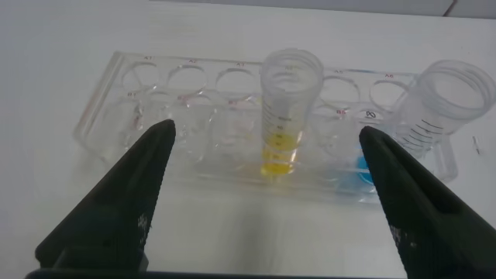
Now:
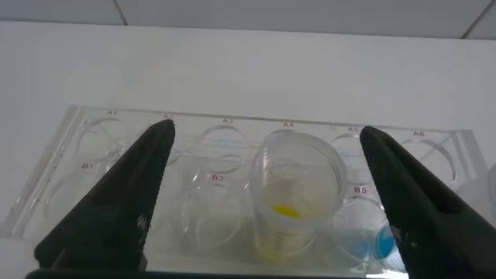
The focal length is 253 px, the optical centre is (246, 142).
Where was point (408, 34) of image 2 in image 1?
[391, 12]
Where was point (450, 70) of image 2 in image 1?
[426, 43]
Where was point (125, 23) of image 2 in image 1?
out of view
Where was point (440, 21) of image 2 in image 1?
out of view
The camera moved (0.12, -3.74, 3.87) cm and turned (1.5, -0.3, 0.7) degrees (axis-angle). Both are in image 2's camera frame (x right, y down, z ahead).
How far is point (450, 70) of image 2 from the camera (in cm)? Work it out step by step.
Match in image 1: (426, 43)
Lens distortion: small
Corrected for the turn = (426, 43) rotated by (-1.5, 0.3, -0.7) degrees = (425, 48)
Disparity in x = 425 - 450 = -25 px
Pixels from centre = 425 - 246 = 179 px
Depth = (focal length * move right - pixels from centre * move ahead) / disparity = (253 * 0.12 - 179 * 3.87) / (-25) = (30.36 - 692.73) / (-25) = -662.37 / (-25) = 26.5 cm
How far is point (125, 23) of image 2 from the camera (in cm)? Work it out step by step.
Match in image 1: out of view, so can't triangulate
Estimated depth ≈ 31.7 cm
